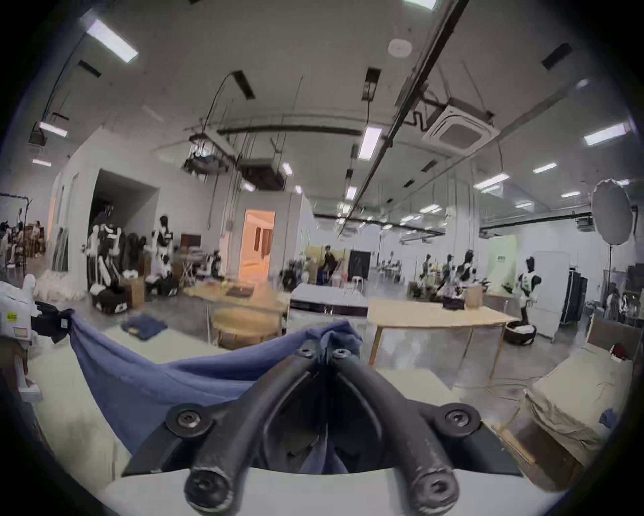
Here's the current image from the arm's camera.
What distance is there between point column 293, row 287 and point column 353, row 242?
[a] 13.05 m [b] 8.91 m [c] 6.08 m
[c]
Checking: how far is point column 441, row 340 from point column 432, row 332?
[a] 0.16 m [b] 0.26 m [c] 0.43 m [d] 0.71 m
[c]
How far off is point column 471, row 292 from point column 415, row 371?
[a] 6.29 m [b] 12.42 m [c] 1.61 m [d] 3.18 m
[c]
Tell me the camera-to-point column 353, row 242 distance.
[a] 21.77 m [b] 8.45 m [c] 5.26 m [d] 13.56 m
[b]
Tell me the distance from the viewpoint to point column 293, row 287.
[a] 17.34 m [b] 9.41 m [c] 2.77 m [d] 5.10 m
[c]
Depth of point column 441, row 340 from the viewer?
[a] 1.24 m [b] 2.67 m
[b]
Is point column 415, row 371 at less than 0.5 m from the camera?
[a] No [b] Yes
[a]
